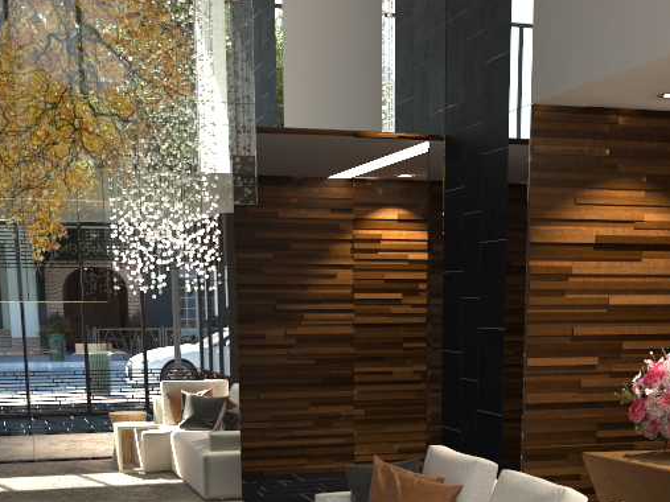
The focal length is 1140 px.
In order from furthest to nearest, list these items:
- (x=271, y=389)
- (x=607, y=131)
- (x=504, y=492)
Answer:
(x=271, y=389) → (x=607, y=131) → (x=504, y=492)

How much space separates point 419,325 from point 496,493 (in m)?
6.21

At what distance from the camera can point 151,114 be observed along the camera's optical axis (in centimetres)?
704

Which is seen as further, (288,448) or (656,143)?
(288,448)

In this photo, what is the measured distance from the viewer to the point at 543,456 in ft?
23.6

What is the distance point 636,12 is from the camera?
20.2 ft

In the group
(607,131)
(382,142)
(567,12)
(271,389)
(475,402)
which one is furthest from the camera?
(271,389)

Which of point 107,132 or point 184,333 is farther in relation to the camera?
point 184,333

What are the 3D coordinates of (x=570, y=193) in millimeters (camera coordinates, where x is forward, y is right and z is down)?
(7296, 1442, -335)

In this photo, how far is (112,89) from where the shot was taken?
6.98m

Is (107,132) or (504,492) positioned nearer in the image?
(504,492)

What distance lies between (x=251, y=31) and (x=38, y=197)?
1576 millimetres

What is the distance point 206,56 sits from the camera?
23.5 ft

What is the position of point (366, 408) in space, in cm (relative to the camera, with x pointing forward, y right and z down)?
(1136, 31, 153)

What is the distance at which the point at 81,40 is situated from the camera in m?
6.95

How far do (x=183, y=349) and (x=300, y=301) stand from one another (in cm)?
336

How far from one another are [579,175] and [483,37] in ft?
3.98

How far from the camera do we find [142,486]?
7.81 m

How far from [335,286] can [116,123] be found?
4637 millimetres

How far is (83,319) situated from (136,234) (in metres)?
0.66

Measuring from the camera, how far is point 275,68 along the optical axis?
8221 millimetres

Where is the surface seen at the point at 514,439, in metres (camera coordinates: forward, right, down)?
(7.26, 1.15, 1.17)

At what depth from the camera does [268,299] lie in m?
11.1
